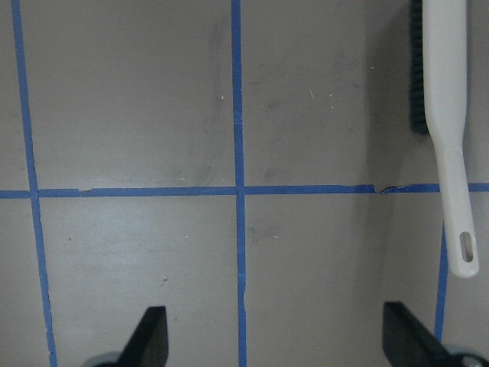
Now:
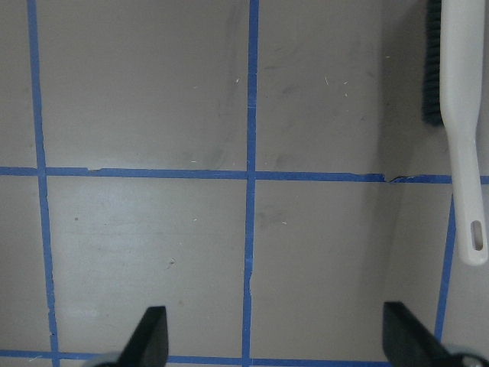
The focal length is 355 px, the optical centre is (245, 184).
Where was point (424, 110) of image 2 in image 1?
[412, 119]
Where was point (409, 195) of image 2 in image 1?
[400, 205]
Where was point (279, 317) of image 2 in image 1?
[274, 331]
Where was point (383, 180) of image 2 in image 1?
[374, 190]
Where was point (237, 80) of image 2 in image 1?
[222, 97]
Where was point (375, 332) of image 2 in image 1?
[372, 344]
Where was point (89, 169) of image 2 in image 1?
[80, 190]
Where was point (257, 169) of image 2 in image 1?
[245, 184]
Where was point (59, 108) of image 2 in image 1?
[48, 132]
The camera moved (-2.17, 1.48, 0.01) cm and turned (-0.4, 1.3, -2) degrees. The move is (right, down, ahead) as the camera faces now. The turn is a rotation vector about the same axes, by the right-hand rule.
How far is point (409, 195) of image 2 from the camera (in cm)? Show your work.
In image 1: (400, 205)
Lens distortion: small
With the camera's turn undone = (400, 205) rotated by (0.4, -1.3, 2) degrees = (390, 208)
Parallax in x = 390 − 409 = -19 px
Pixels from centre = 390 − 245 = 145 px
Depth = (focal length × move right − pixels from centre × move ahead) / parallax = (355 × (-2.17) − 145 × 0.01) / (-19) = (-770.35 − 1.45) / (-19) = -771.8 / (-19) = 40.6 cm
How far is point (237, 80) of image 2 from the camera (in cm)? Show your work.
In image 1: (222, 97)
Lens distortion: small
With the camera's turn undone = (222, 97) rotated by (0.4, -1.3, 2) degrees = (217, 93)
Parallax in x = 217 − 237 = -20 px
Pixels from centre = 217 − 245 = -28 px
Depth = (focal length × move right − pixels from centre × move ahead) / parallax = (355 × (-2.17) − (-28) × 0.01) / (-20) = (-770.35 − (-0.28)) / (-20) = -770.07 / (-20) = 38.5 cm
